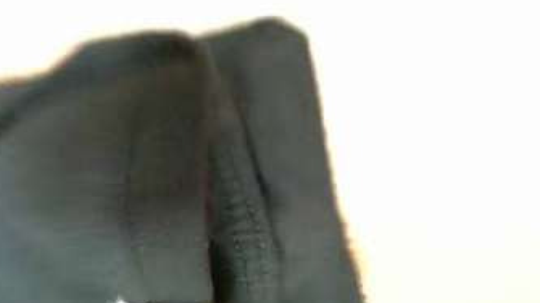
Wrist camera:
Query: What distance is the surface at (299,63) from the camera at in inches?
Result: 7.7in or so.
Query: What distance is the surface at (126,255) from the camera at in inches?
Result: 6.7in or so.
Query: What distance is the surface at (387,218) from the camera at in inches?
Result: 8.3in or so.
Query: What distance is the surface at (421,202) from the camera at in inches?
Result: 8.3in or so.
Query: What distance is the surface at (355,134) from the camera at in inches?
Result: 8.1in or so.
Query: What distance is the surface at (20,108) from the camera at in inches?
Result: 7.3in or so.
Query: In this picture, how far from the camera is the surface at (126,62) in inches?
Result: That's 7.3in.
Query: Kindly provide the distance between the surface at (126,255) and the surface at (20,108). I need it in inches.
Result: Around 2.7in, point to point.
